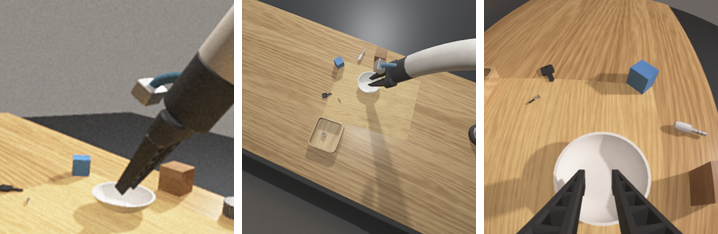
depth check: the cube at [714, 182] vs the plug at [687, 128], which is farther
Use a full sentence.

Looking at the cube at [714, 182] and the plug at [687, 128], the one further back is the plug.

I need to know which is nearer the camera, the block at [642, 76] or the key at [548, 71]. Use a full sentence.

Of the two, the block at [642, 76] and the key at [548, 71], the one nearest the camera is the block.

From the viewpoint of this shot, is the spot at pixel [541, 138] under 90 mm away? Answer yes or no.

no

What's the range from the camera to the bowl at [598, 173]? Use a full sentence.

Looking through the camera, the bowl at [598, 173] is about 154 mm away.

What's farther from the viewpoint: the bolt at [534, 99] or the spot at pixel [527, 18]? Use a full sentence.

Of the bolt at [534, 99] and the spot at pixel [527, 18], the camera is farther from the spot at pixel [527, 18].

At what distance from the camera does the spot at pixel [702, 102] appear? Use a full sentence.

Relative to the camera, the spot at pixel [702, 102] sits at a depth of 223 mm.

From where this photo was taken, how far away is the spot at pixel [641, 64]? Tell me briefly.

The depth of the spot at pixel [641, 64] is 209 mm.

